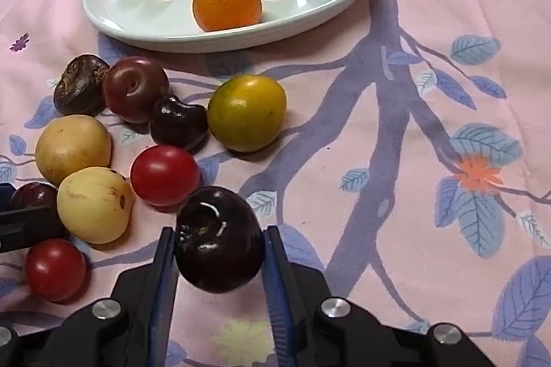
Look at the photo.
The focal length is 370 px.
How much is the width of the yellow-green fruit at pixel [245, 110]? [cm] 3.8
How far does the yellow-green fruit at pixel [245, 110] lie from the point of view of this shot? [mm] 177
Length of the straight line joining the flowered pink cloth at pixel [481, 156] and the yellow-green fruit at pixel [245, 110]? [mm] 127
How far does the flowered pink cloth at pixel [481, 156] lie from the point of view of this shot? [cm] 16.1
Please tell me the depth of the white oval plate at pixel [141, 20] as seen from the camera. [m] 0.290
